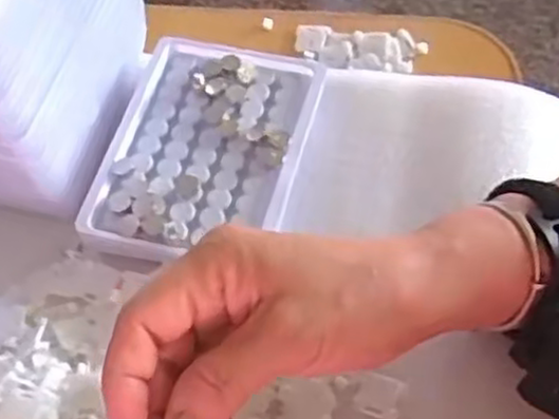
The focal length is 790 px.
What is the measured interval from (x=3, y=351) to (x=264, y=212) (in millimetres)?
142

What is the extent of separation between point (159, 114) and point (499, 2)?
117.7cm

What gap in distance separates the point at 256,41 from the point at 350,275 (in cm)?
24.9

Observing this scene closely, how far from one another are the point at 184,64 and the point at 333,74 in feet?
0.275

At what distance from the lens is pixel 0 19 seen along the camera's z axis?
326 millimetres

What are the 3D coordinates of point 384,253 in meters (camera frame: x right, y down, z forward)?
(0.040, 0.017, 0.299)

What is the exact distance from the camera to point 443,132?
427 mm

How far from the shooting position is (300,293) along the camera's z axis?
0.923 ft

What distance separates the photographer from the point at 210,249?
0.935 feet

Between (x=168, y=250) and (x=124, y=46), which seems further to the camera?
(x=124, y=46)

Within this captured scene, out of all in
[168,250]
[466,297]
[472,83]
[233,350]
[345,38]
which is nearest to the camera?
[233,350]

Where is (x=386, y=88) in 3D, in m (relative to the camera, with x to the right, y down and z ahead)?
(0.061, -0.069, 0.448)

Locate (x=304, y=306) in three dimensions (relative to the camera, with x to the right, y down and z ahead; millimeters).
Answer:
(9, 34, 279)

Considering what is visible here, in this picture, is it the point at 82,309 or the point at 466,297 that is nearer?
the point at 466,297

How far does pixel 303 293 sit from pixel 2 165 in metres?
0.184

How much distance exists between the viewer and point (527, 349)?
32.7 cm

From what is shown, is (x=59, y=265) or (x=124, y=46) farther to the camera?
(x=124, y=46)

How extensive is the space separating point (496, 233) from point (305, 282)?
0.288ft

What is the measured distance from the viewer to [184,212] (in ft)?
1.293

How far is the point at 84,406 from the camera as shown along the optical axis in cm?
35.9

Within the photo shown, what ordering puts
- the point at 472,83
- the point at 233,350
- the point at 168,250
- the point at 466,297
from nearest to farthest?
the point at 233,350, the point at 466,297, the point at 168,250, the point at 472,83

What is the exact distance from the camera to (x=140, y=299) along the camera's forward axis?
28.1cm

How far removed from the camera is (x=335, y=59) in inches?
18.68
